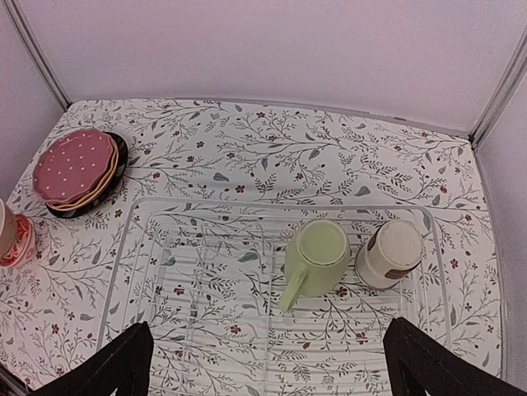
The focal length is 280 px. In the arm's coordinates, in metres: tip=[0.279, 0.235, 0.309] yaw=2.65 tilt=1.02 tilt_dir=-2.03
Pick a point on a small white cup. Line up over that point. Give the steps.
Small white cup: pixel (394, 249)
Where the gripper would land: (280, 353)
Gap right in the picture ≈ 0.138 m
Gap up in the picture ≈ 0.102 m
Picture right, in the arm's axes = (cos(yaw), sin(yaw)) = (cos(2.65), sin(2.65)) = (-0.882, 0.472)
Picture up, in the arm's axes = (-sin(yaw), cos(yaw)) = (-0.472, -0.882)
Move = gap right · picture right + gap up · picture up = 0.138 · (-0.882, 0.472) + 0.102 · (-0.472, -0.882) = (-0.170, -0.025) m
Goal = tip + move = (0.279, 0.235) + (-0.170, -0.025) = (0.109, 0.210) m
Distance to move = √((-0.170)² + (-0.025)²) = 0.172 m
Lined up already (within 0.02 m)? 0.172 ≥ 0.02, so no
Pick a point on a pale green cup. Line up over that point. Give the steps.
Pale green cup: pixel (317, 252)
Where the gripper would land: (280, 353)
Gap right in the picture ≈ 0.044 m
Gap up in the picture ≈ 0.100 m
Picture right, in the arm's axes = (cos(yaw), sin(yaw)) = (cos(2.65), sin(2.65)) = (-0.882, 0.472)
Picture up, in the arm's axes = (-sin(yaw), cos(yaw)) = (-0.472, -0.882)
Move = gap right · picture right + gap up · picture up = 0.044 · (-0.882, 0.472) + 0.100 · (-0.472, -0.882) = (-0.086, -0.067) m
Goal = tip + move = (0.279, 0.235) + (-0.086, -0.067) = (0.193, 0.168) m
Distance to move = √((-0.086)² + (-0.067)²) = 0.109 m
Lined up already (within 0.02 m)? 0.109 ≥ 0.02, so no
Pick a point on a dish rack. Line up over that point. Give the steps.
Dish rack: pixel (200, 267)
Where the gripper would land: (280, 353)
Gap right in the picture ≈ -0.119 m
Gap up in the picture ≈ 0.129 m
Picture right, in the arm's axes = (cos(yaw), sin(yaw)) = (cos(2.65), sin(2.65)) = (-0.882, 0.472)
Picture up, in the arm's axes = (-sin(yaw), cos(yaw)) = (-0.472, -0.882)
Move = gap right · picture right + gap up · picture up = -0.119 · (-0.882, 0.472) + 0.129 · (-0.472, -0.882) = (0.044, -0.170) m
Goal = tip + move = (0.279, 0.235) + (0.044, -0.170) = (0.323, 0.065) m
Distance to move = √(0.044² + (-0.170)²) = 0.176 m
Lined up already (within 0.02 m)? 0.176 ≥ 0.02, so no
